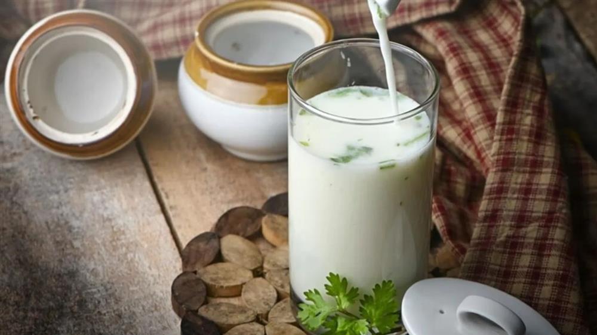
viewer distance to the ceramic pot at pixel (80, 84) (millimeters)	853
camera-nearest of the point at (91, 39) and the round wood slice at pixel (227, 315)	round wood slice at pixel (227, 315)
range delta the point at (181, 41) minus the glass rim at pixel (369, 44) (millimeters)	212
